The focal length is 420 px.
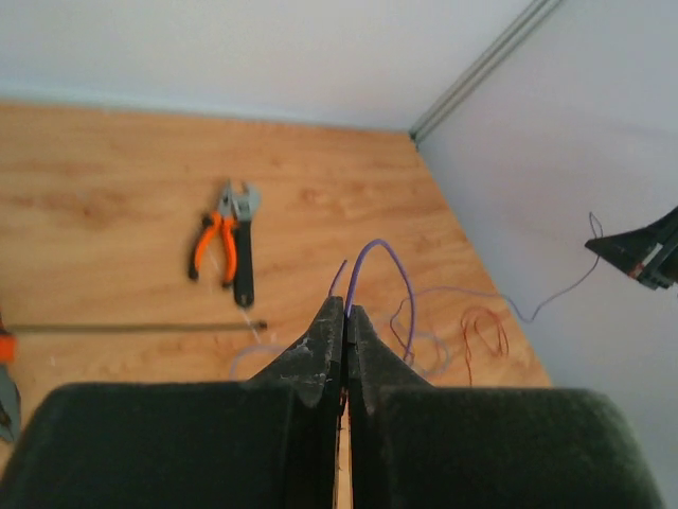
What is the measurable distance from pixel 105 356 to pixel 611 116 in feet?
2.793

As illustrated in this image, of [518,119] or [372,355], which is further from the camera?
[518,119]

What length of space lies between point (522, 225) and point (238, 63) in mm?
629

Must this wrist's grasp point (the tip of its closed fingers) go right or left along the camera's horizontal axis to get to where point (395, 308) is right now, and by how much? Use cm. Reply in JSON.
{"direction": "right", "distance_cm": 8.0}

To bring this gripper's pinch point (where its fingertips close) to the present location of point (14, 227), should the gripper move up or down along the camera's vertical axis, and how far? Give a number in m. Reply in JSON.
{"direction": "up", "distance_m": 0.049}

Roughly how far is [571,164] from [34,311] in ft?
2.808

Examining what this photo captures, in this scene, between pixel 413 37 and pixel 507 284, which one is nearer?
pixel 413 37

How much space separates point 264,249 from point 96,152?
0.232m

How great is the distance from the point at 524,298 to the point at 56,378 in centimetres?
82.6

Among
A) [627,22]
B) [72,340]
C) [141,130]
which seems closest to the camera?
[72,340]

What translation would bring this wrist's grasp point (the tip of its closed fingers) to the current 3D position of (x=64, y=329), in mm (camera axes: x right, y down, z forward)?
(-264, 48, 235)

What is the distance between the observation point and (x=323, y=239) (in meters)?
0.637

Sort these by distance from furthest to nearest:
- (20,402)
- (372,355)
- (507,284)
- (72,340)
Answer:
(507,284) → (72,340) → (20,402) → (372,355)

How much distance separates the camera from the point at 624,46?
0.698 metres

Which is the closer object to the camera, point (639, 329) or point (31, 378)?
point (31, 378)

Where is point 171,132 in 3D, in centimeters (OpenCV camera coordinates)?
(-24.2, -17.5, 57.0)

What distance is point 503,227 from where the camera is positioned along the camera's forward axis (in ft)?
2.934

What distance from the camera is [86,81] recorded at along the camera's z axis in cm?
50.9

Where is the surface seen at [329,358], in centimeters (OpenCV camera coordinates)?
(-0.3, 2.2, 9.2)

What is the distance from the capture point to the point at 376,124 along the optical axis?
90.2cm

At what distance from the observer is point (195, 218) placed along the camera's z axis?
0.525 metres

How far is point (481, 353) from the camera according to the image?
2.351 ft

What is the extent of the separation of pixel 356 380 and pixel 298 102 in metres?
0.713

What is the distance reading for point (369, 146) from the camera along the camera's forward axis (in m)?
0.836

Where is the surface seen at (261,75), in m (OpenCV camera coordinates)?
(-0.130, -0.280, 0.632)

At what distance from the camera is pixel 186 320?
0.455 metres

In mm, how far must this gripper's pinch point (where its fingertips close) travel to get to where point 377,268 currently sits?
526
